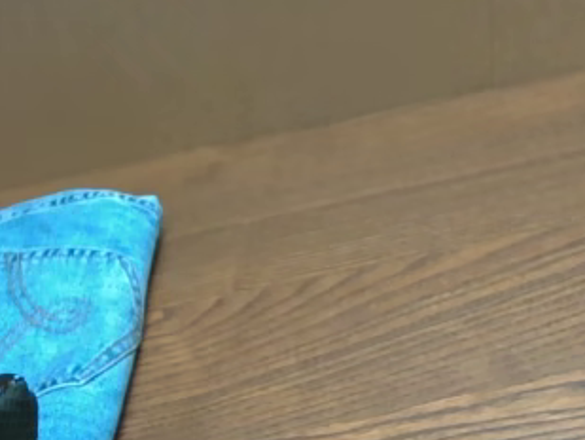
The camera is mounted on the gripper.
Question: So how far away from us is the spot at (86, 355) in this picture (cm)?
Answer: 34.2 cm

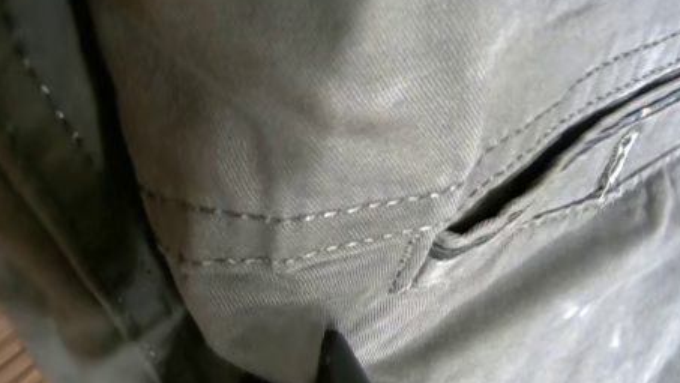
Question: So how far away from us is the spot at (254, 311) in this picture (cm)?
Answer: 10.5 cm

